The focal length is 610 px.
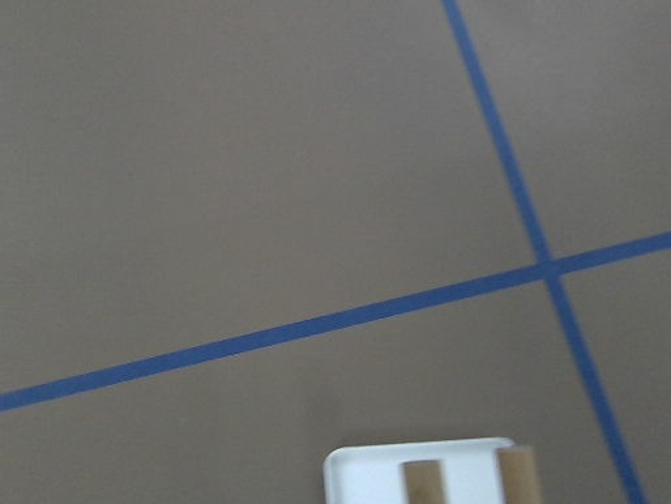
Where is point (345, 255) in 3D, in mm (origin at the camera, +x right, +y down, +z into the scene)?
(6, 2, 364)

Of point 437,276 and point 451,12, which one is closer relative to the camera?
point 437,276

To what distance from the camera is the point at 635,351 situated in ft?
1.125

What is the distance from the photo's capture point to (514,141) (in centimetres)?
37.0

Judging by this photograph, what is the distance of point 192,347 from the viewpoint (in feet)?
1.174

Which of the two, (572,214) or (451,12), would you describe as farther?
(451,12)

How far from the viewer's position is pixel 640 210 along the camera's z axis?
35.7cm

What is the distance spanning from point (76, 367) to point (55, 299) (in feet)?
0.144

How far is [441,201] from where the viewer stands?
365 millimetres

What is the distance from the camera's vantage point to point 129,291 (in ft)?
1.207

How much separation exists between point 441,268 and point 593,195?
100mm

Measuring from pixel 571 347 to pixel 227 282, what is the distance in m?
0.203

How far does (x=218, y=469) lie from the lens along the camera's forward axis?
0.346 meters

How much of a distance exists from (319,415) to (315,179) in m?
0.141

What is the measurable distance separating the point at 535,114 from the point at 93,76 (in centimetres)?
28.2

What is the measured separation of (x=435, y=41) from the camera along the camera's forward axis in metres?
0.385

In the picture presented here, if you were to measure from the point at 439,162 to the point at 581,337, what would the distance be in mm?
131

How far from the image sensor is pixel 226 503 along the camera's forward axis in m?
0.342

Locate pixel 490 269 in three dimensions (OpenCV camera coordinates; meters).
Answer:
(0.091, 0.010, 0.356)

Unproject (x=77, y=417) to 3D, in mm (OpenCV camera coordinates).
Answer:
(-152, 97, 356)

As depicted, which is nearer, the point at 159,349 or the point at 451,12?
the point at 159,349
